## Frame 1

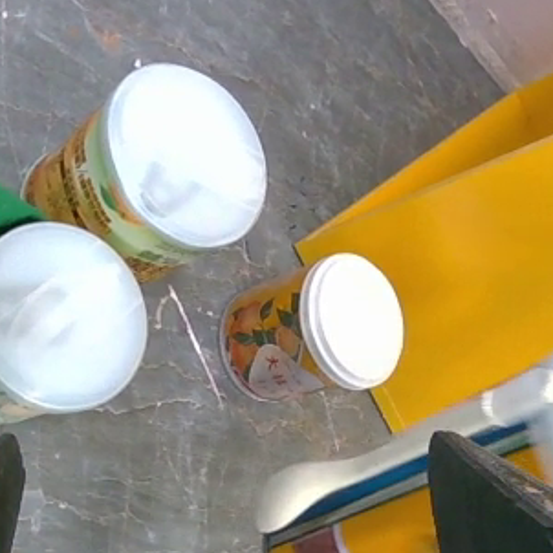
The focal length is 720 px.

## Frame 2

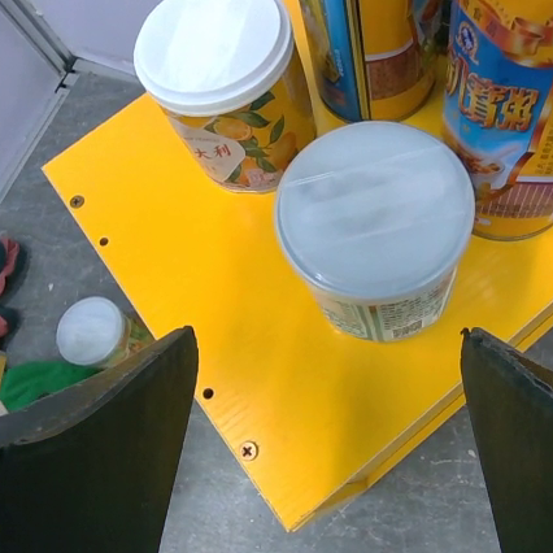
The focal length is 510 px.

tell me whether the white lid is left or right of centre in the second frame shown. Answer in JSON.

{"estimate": "right"}

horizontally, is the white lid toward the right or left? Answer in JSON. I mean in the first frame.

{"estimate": "left"}

